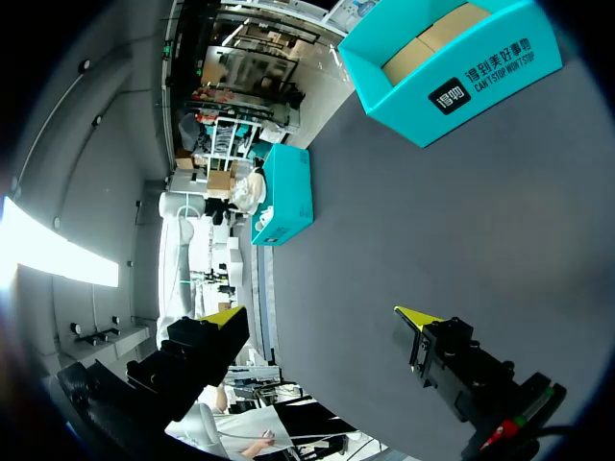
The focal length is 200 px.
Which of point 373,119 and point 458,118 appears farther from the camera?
point 373,119

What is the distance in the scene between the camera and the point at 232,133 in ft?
10.108

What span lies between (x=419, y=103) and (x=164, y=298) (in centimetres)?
544.9

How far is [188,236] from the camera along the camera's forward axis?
2.233 ft

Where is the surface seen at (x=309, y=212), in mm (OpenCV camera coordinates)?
(-37, -79, 664)

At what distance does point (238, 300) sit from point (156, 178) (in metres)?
4.305

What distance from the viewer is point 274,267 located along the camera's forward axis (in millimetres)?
1019

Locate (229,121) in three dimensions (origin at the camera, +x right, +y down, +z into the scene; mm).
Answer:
(-1627, -2042, 2891)

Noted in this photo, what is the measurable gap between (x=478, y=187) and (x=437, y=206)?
0.079 metres

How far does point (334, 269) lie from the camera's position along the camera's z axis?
0.540 metres

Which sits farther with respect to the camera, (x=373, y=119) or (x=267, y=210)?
(x=267, y=210)

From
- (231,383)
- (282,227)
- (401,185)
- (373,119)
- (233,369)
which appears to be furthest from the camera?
(233,369)

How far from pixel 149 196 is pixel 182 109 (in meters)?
2.917

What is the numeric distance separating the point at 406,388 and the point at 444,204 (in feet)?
1.152

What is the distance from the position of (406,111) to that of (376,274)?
312 millimetres

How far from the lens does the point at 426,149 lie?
0.998 ft

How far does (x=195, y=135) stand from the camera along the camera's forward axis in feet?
8.930

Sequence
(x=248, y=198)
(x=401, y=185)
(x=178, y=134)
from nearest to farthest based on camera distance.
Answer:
1. (x=401, y=185)
2. (x=248, y=198)
3. (x=178, y=134)

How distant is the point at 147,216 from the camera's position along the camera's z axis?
3.698 m

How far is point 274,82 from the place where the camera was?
359.3cm

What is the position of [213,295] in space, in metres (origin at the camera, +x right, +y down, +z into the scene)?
(-2.406, 1.321, 3.947)

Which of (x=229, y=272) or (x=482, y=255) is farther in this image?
(x=229, y=272)

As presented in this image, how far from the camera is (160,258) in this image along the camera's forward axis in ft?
12.367
